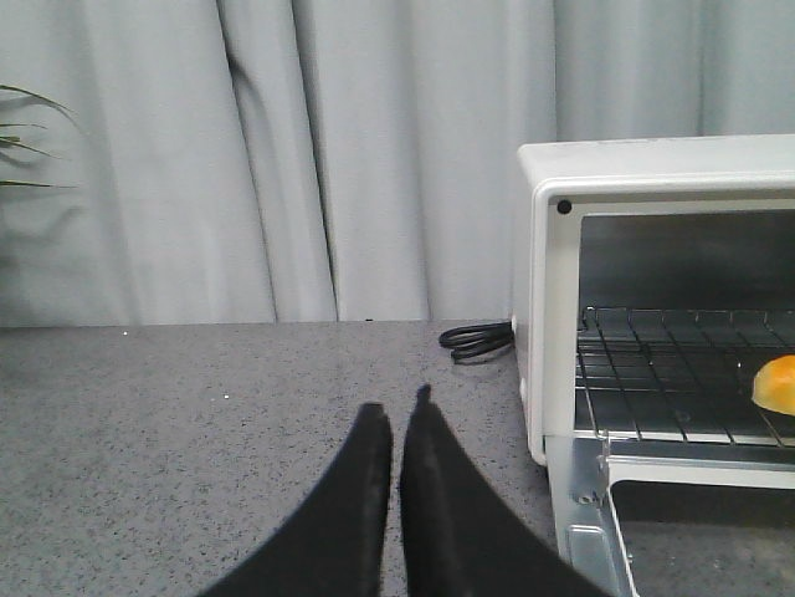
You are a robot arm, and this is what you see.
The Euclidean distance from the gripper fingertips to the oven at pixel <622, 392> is 15 in.
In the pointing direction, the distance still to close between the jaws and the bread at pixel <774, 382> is 7 in.
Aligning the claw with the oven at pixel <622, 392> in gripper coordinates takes 7 in to the right and 7 in down.
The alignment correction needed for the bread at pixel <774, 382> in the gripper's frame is 8 in to the right and 4 in down.
